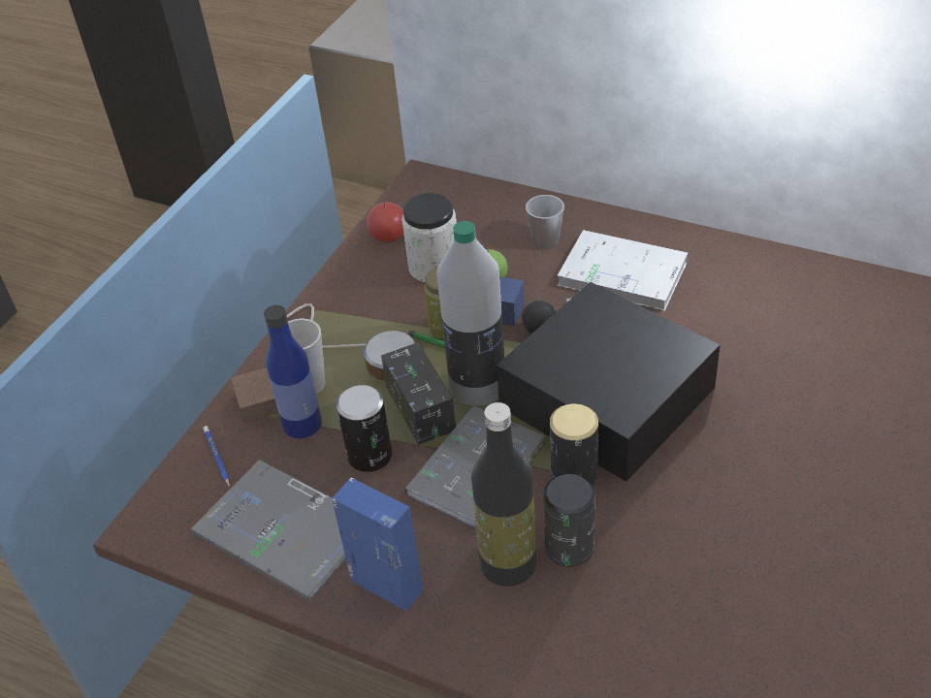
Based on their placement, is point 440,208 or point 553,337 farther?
point 440,208

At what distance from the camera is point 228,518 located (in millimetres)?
1629

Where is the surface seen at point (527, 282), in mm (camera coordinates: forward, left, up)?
(1958, -104, 112)

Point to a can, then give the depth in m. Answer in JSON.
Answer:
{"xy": [365, 428], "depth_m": 1.615}

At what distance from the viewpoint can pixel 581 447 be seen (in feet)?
5.114

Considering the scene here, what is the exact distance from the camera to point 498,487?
139.6 cm

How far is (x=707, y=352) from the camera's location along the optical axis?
168.1cm

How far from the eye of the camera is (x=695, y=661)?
1435mm

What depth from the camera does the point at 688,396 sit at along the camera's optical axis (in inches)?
66.22

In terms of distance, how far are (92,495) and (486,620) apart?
2.585 feet

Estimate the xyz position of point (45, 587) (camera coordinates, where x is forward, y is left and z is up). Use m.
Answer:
(1.880, 0.682, -0.388)

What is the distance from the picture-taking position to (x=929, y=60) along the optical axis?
165.9 centimetres

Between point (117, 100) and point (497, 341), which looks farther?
point (117, 100)

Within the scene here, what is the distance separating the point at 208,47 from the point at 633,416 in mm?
1809

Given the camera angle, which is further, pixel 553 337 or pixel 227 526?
pixel 553 337

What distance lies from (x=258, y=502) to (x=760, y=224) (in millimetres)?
966

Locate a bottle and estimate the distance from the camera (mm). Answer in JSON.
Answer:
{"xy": [470, 317], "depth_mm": 1634}

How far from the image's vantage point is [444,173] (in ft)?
7.205

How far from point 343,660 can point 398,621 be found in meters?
0.733
